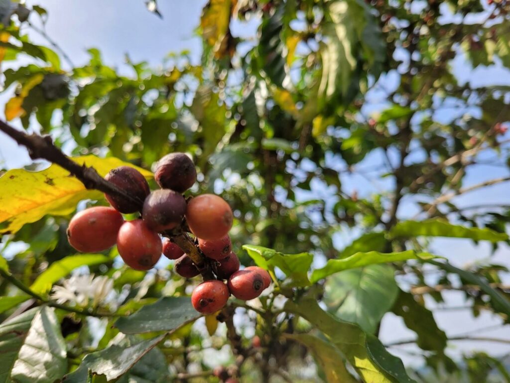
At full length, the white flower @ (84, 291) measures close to 32 mm.
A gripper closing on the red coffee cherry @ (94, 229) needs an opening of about 13 mm.
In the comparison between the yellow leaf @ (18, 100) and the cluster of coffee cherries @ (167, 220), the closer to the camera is the cluster of coffee cherries.
